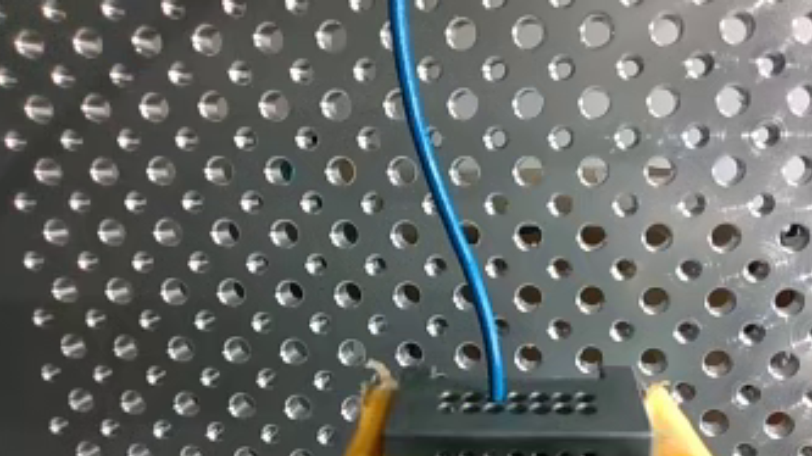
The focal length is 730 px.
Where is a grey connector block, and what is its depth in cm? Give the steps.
Position in the image: (562, 437)
Opposite edges: (388, 426), (649, 426)
Apparent span = 649 - 388 = 261 px
True span: about 3.9 cm
Distance = focal length * true span / apparent span = 730 * 3.9 / 261 = 10.9 cm
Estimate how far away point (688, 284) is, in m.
0.229
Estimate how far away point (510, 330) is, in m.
0.239
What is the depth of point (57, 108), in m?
0.238
